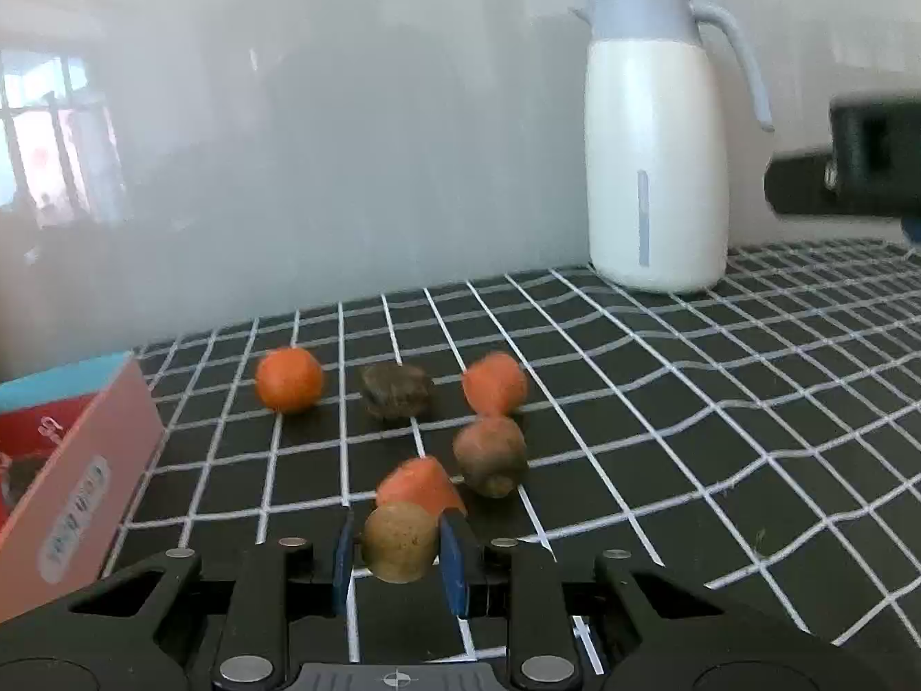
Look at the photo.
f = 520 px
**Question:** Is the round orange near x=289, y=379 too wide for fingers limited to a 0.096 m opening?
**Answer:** no

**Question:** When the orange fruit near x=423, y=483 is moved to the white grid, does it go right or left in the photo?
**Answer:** right

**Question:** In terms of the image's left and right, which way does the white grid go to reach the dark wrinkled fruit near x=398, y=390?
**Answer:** left

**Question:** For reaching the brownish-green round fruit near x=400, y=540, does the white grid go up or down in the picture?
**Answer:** down

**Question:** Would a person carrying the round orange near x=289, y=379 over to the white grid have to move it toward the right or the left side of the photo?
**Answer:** right

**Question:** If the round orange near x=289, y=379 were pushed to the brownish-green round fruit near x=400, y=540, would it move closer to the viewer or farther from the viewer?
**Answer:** closer

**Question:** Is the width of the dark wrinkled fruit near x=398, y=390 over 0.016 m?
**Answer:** yes

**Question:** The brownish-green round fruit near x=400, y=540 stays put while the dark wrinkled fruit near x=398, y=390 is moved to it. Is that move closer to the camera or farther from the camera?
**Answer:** closer

